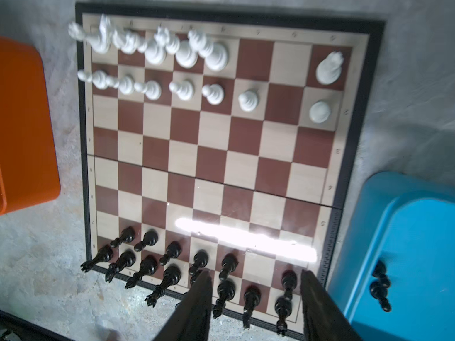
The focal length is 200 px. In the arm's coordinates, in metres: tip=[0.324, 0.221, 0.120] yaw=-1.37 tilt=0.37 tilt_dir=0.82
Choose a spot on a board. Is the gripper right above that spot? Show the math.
Board: pixel (209, 139)
Where the gripper would land: (276, 207)
Gap right in the image ≈ -0.065 m
Gap up in the image ≈ 0.061 m
Image right, in the arm's axes = (cos(yaw), sin(yaw)) = (cos(-1.37), sin(-1.37)) = (0.199, -0.980)
Image up, in the arm's axes = (-sin(yaw), cos(yaw)) = (0.980, 0.199)
Move = gap right × image right + gap up × image up = -0.065 × (0.199, -0.980) + 0.061 × (0.980, 0.199) = (0.047, 0.076) m
Goal = tip + move = (0.324, 0.221) + (0.047, 0.076) = (0.371, 0.297) m
Length of the move = √(0.047² + 0.076²) = 0.089 m
Lined up (within 0.02 m)? 0.089 ≥ 0.02, so no
